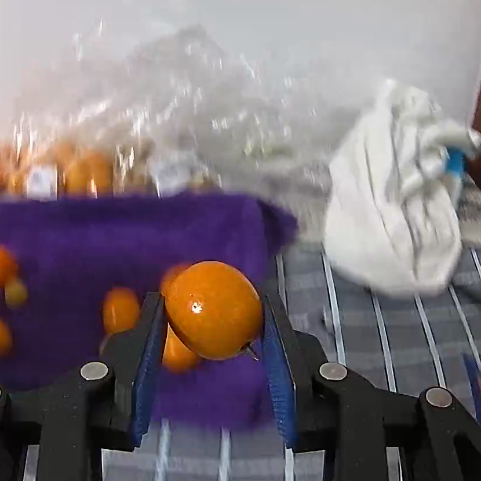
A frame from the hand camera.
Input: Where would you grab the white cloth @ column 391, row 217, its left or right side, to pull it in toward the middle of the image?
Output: left
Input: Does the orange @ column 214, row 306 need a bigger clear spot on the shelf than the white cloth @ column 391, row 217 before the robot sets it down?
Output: no
